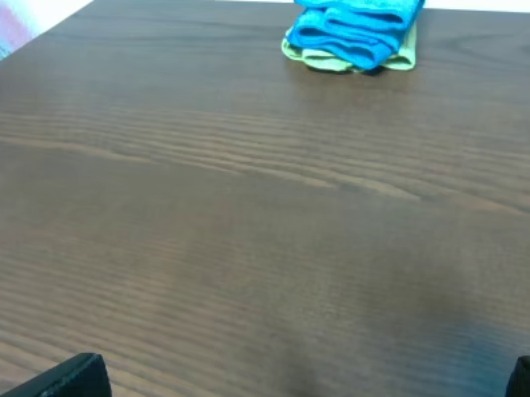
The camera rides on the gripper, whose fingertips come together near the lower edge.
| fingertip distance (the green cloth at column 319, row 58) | 396 millimeters |
